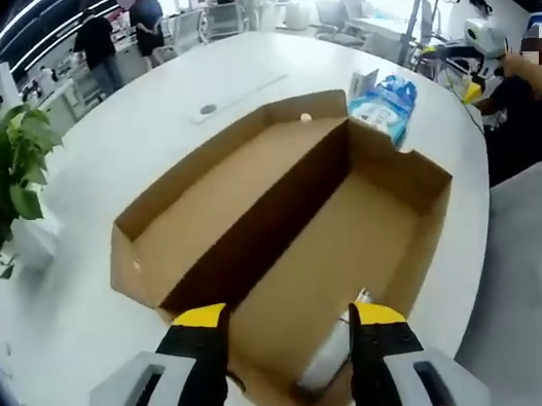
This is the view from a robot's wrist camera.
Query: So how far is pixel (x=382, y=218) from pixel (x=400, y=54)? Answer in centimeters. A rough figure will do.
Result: 105 centimeters
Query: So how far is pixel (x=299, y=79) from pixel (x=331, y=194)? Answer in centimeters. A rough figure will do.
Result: 37 centimeters
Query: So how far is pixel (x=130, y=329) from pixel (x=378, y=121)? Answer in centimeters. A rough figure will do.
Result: 49 centimeters
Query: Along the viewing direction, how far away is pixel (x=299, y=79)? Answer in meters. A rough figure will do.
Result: 0.50 meters
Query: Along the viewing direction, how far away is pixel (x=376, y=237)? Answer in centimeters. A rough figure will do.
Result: 25 centimeters
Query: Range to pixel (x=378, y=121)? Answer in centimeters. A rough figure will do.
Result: 33 centimeters
